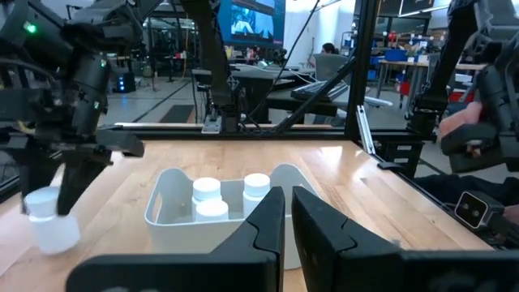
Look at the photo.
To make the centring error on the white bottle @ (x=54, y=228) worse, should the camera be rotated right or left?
Right

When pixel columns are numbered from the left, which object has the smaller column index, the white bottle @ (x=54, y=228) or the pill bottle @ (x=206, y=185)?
The white bottle

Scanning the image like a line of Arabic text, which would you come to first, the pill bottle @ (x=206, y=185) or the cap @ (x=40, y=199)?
The pill bottle

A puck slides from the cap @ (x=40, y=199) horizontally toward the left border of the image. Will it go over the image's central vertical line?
No

